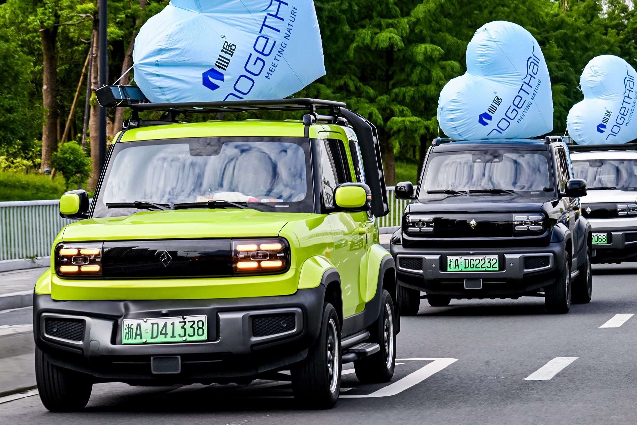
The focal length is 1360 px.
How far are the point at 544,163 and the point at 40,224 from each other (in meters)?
11.9

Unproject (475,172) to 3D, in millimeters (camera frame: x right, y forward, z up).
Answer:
(1891, 16367, 482)

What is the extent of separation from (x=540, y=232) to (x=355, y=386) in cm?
582

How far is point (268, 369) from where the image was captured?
834 cm

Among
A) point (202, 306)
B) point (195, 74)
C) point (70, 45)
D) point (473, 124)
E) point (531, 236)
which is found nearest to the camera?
point (202, 306)

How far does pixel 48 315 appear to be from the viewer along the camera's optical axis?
8.50 m

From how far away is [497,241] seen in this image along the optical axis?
15.7m

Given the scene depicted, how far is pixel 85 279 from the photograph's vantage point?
27.8 ft

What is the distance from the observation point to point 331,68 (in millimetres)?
46963

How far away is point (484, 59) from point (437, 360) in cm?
823

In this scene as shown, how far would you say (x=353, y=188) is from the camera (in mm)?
9092

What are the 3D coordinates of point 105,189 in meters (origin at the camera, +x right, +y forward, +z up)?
(-1.49, 9.47, 0.16)

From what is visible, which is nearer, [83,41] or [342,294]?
[342,294]

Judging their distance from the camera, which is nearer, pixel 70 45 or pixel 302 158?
pixel 302 158

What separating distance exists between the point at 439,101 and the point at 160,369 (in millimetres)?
11175

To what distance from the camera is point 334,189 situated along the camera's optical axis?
9590 millimetres

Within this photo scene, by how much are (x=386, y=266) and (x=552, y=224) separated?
555 centimetres

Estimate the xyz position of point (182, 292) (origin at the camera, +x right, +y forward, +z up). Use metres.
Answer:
(-0.82, 8.24, -0.49)

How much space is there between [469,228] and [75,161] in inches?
1158

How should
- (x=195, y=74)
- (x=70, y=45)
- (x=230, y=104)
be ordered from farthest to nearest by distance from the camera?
(x=70, y=45) → (x=195, y=74) → (x=230, y=104)

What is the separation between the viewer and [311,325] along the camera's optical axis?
27.3 feet

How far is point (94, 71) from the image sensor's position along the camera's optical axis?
2031 inches
